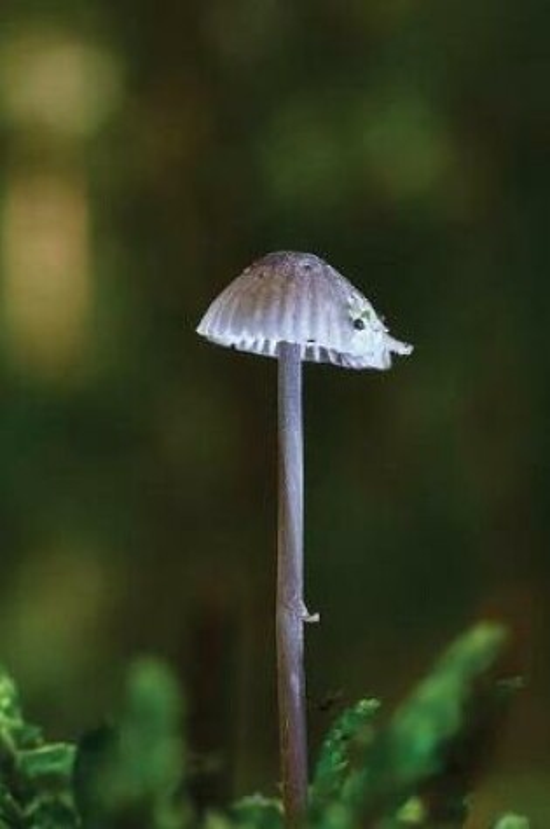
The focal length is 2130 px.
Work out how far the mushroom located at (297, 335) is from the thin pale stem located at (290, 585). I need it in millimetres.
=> Around 18 millimetres.
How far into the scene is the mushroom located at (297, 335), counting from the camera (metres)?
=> 0.152 metres, roughly.
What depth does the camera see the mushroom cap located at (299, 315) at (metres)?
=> Maybe 0.153 metres.
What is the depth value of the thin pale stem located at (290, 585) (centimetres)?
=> 14.9 centimetres from the camera.
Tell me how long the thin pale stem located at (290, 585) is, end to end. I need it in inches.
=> It measures roughly 1.3 inches.
